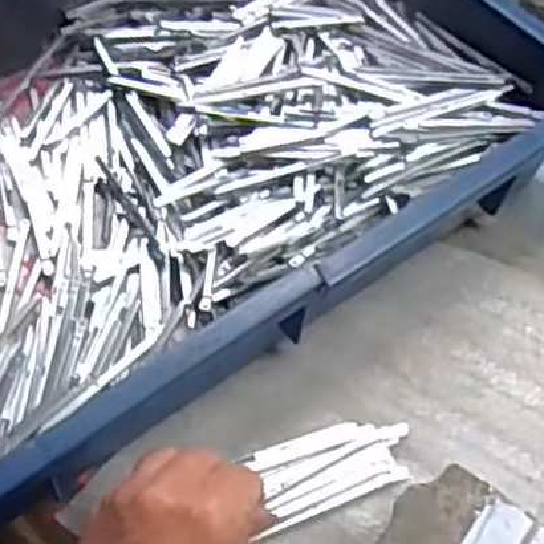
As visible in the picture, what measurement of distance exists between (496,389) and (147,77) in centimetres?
27.1

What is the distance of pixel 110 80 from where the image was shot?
1.815ft

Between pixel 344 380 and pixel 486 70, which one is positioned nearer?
pixel 344 380

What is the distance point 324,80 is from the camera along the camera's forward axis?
0.546m

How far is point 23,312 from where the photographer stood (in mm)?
476

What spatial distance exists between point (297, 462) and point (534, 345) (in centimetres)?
14.4

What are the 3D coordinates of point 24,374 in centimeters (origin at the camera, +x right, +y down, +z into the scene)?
(-12.7, 5.3, 45.3)

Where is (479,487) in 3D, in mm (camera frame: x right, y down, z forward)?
(92, 97, 411)

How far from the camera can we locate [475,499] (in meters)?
0.405

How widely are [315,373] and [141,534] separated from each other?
164mm

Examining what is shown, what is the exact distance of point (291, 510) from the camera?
435 millimetres

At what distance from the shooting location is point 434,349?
49.1 centimetres

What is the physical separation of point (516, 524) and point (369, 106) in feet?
0.811

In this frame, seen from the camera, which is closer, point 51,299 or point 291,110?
point 51,299

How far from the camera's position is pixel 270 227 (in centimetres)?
49.7

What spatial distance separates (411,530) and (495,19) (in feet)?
0.999

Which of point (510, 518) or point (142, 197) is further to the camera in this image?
point (142, 197)

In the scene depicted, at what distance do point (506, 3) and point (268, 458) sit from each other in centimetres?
29.4

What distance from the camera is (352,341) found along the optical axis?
0.492 metres

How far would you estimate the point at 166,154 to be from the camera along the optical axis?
52.1cm

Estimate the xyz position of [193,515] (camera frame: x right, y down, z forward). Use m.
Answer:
(-0.030, 0.092, 0.338)

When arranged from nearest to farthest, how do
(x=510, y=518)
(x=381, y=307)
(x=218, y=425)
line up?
(x=510, y=518)
(x=218, y=425)
(x=381, y=307)

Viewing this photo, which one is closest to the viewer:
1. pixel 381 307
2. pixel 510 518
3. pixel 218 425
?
pixel 510 518
